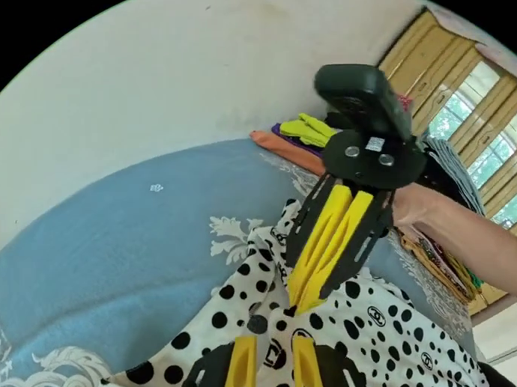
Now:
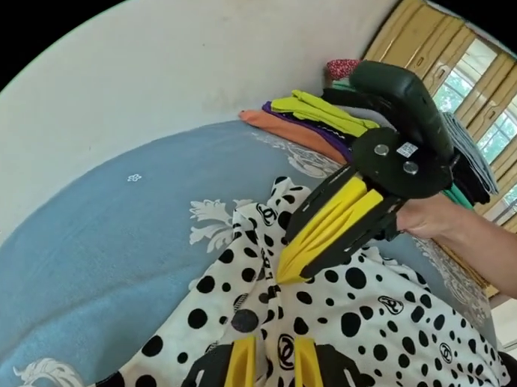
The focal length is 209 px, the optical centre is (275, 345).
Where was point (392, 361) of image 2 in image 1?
[382, 366]
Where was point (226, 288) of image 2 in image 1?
[243, 296]
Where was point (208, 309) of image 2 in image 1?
[228, 313]
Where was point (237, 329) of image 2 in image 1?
[252, 331]
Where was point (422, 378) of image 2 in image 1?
[406, 381]
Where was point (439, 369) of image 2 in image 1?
[422, 374]
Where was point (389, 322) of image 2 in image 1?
[378, 332]
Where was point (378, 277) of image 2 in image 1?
[370, 290]
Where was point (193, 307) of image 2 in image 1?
[216, 310]
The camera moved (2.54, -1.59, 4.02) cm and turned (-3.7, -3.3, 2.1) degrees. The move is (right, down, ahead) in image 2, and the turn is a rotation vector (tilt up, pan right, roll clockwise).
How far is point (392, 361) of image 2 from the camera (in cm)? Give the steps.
Same point in image 1: (382, 366)
Lens distortion: too large to triangulate
Depth ≈ 24.9 cm
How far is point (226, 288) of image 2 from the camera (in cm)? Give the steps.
Same point in image 1: (243, 296)
Lens distortion: small
With the camera's turn undone = (243, 296) rotated by (3.7, 3.3, -2.1) degrees = (253, 283)
Parallax in x = 253 - 226 = 27 px
Pixels from centre = 253 - 275 = -22 px
Depth = (focal length · move right - pixels from centre · move ahead) / parallax = (209 · 2.54 - (-22) · 4.02) / 27 = (530.86 - (-88.44)) / 27 = 619.3 / 27 = 22.9 cm
